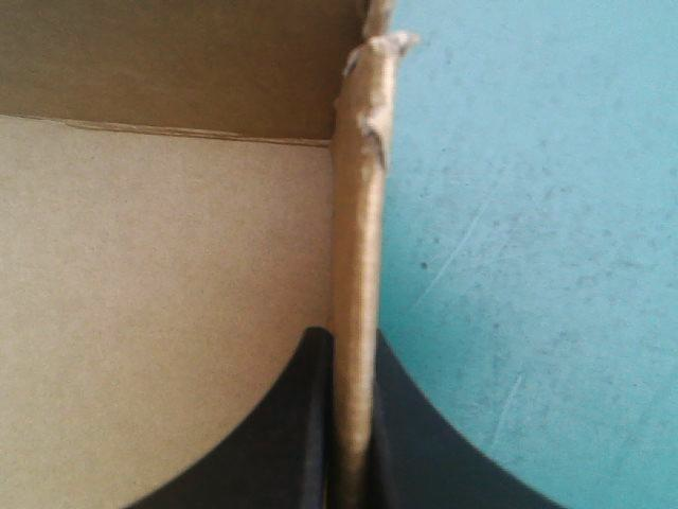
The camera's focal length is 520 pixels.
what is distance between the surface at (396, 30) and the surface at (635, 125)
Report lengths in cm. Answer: 8.3cm
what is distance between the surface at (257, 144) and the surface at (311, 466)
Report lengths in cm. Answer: 12.1cm
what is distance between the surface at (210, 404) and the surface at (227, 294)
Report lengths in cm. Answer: 3.8cm
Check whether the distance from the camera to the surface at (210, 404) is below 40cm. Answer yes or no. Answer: yes
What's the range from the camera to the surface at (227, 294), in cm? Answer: 17.7cm
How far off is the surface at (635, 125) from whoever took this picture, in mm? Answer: 170mm
